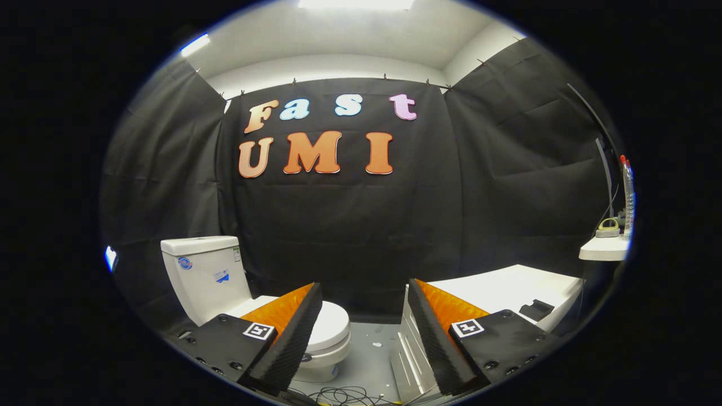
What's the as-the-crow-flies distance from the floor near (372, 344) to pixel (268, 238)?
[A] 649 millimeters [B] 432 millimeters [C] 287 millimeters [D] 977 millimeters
[D]
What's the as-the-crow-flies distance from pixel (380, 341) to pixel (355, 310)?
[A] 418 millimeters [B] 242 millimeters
[A]
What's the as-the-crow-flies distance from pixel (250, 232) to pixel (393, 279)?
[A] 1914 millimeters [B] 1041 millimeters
[B]
